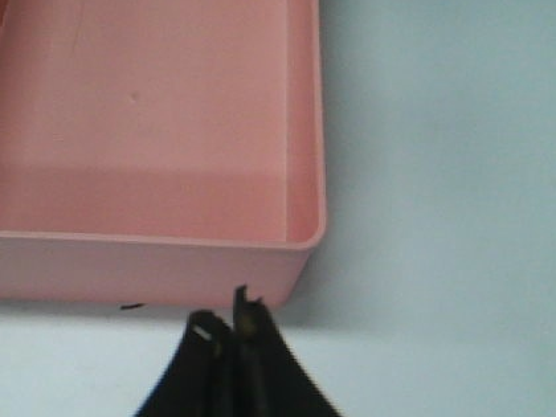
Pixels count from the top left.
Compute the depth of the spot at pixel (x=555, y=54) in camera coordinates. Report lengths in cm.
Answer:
around 50.8 cm
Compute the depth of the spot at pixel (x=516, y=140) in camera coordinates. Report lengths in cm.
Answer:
around 46.7 cm
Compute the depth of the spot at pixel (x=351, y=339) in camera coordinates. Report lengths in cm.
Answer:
around 38.8 cm
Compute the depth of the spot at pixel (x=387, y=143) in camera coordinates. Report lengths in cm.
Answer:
around 45.8 cm
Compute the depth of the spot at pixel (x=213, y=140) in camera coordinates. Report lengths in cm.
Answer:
around 44.3 cm
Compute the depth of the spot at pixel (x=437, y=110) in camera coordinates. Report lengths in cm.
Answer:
around 47.6 cm
